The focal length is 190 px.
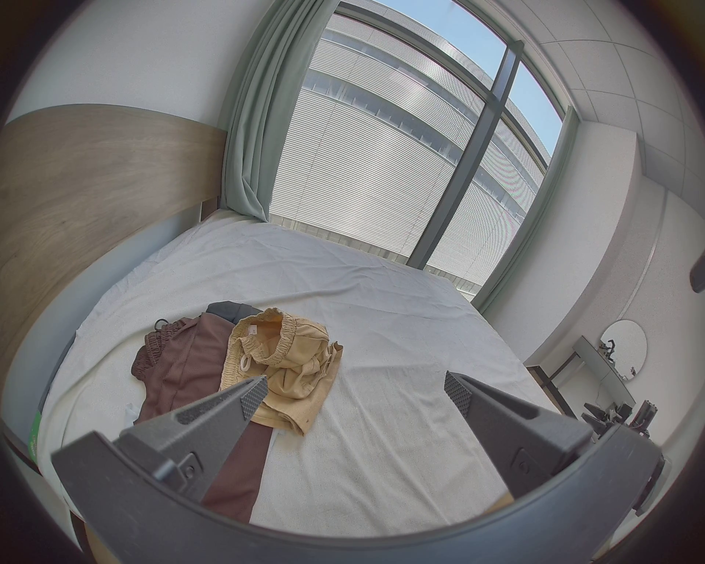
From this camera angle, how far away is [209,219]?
0.840 metres

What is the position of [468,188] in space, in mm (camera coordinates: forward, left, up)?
(1311, -946, 767)

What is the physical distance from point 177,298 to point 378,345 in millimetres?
628

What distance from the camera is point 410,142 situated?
1.138m

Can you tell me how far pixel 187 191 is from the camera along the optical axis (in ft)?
2.089

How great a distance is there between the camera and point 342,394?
42.2 centimetres

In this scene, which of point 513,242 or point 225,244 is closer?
point 225,244

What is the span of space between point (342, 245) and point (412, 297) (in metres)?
0.593

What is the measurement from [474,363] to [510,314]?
145.1 cm

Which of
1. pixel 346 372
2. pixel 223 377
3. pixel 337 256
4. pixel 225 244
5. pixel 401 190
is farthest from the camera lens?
pixel 401 190

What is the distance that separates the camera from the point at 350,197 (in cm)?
127.1

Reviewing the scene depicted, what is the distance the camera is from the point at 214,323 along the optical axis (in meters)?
0.366

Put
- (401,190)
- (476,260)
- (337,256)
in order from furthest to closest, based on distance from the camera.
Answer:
(476,260) > (401,190) > (337,256)

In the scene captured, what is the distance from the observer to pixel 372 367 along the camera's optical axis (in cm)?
52.4

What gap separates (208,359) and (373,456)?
39.0 centimetres

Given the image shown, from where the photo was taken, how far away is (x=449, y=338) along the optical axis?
0.825m

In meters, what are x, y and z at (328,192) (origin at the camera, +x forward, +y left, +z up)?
(1.211, 0.166, 0.611)

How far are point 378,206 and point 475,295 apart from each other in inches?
58.50

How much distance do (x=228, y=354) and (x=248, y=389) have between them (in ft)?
1.057

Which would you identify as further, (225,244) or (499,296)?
(499,296)

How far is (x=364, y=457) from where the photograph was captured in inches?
12.07

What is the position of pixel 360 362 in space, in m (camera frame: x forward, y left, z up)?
(0.526, -0.024, -0.232)

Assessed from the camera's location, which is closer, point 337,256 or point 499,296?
point 337,256
